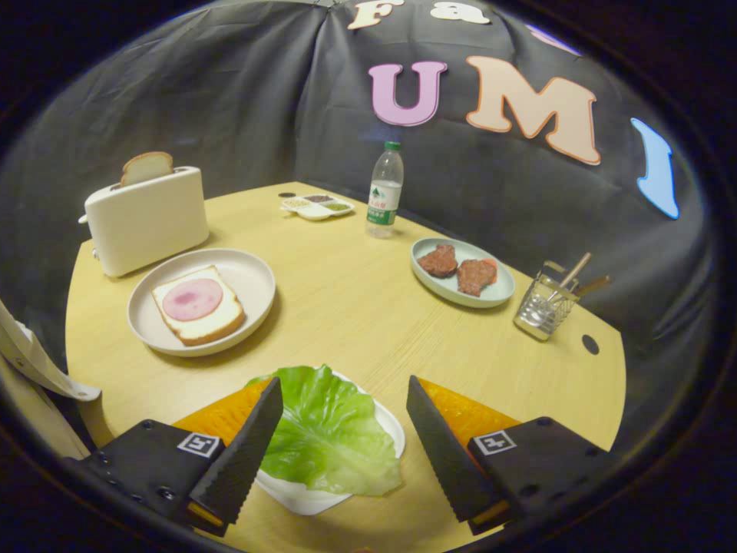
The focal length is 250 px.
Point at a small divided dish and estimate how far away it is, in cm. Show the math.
Pixel: (316, 206)
Edge pixels: (282, 207), (354, 207)
Apparent size = 354 − 282 = 72 px
Actual size ≈ 18.2 cm
Distance = focal length × actual size ÷ apparent size = 250 × 18.2 ÷ 72 = 63.2 cm
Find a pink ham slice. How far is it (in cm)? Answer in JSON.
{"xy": [193, 298], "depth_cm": 27.4}
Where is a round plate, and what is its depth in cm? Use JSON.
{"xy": [244, 271], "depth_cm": 35.7}
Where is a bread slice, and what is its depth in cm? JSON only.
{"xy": [200, 331], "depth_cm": 23.9}
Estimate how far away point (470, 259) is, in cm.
47.8
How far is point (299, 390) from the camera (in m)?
0.205
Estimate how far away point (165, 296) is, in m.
0.264
